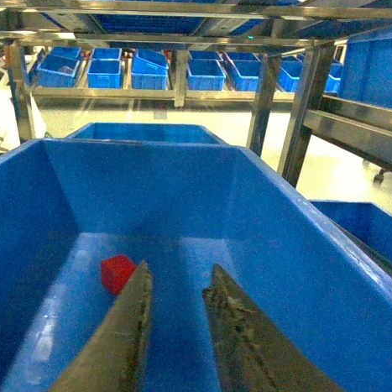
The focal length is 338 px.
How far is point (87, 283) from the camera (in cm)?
46.8
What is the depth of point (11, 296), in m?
0.435
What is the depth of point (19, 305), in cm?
42.0
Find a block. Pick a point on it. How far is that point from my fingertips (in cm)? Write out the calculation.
Where the fingertips would meet: at (178, 275), depth ≈ 10.1 cm
Block: at (118, 273), depth ≈ 43.3 cm
Ahead = object depth − fingertip depth = 43.3 − 10.1 = 33.2 cm
Right of the fingertips ≈ -4.9 cm
Down from the fingertips ≈ 7.1 cm
Straight-line distance = √(ahead² + right² + down²) = √(33.2² + (-4.9)² + 7.1²) = 34.3 cm
